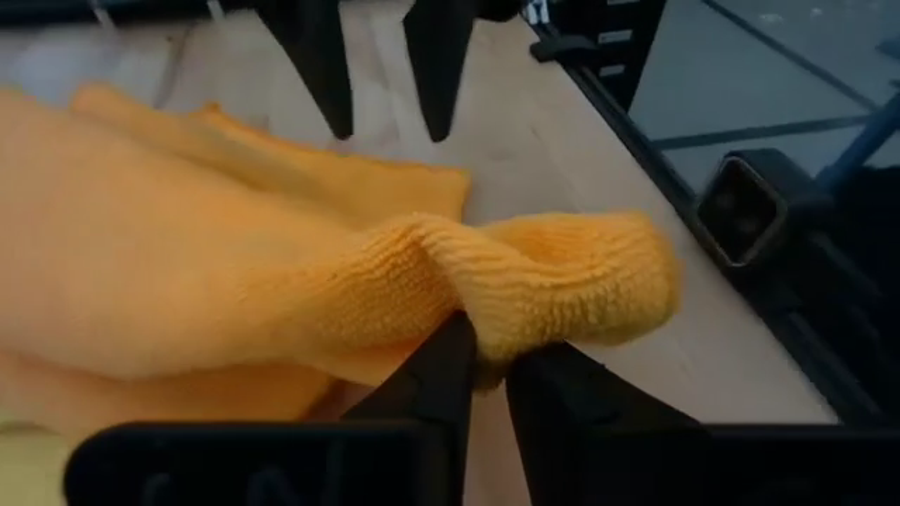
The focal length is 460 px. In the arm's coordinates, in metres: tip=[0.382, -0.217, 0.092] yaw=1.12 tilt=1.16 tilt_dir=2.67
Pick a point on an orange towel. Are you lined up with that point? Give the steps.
Orange towel: pixel (485, 339)
Spot straight below the gripper: (495, 336)
Offset right in the image ≈ -0.005 m
Offset up in the image ≈ -0.013 m
Image right, in the arm's axes = (cos(yaw), sin(yaw)) = (cos(1.12), sin(1.12)) = (0.436, 0.900)
Image up, in the arm's axes = (-sin(yaw), cos(yaw)) = (-0.900, 0.436)
Move = offset right · image right + offset up · image up = -0.005 · (0.436, 0.900) + (-0.013) · (-0.900, 0.436) = (0.010, -0.010) m
Goal = tip + move = (0.382, -0.217) + (0.010, -0.010) = (0.392, -0.227) m
Distance to move = √(0.010² + (-0.010)²) = 0.014 m
Lined up (within 0.02 m)? 0.014 < 0.02, so yes
